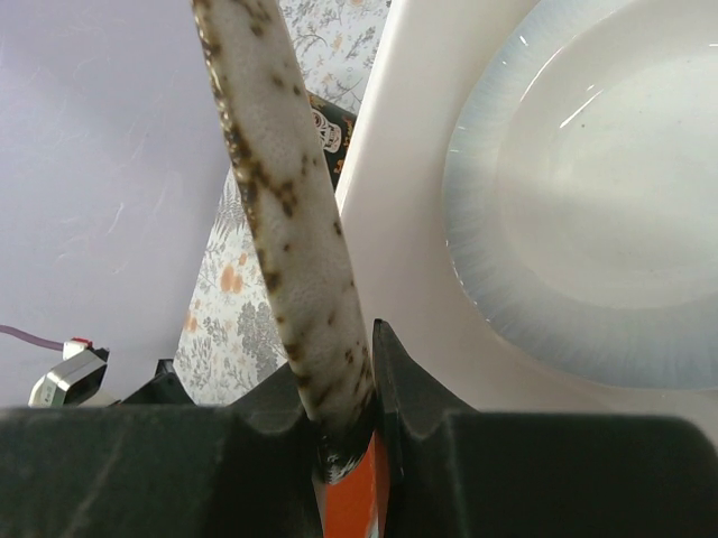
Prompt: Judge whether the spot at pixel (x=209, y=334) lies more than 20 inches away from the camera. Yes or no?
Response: yes

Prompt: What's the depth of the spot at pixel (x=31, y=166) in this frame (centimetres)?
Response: 63.6 centimetres

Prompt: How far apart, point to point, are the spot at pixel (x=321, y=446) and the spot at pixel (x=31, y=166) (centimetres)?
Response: 75.3 centimetres

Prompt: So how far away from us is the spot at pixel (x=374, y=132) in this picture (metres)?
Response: 0.222 metres

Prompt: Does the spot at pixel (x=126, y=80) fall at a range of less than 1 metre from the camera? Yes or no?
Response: yes

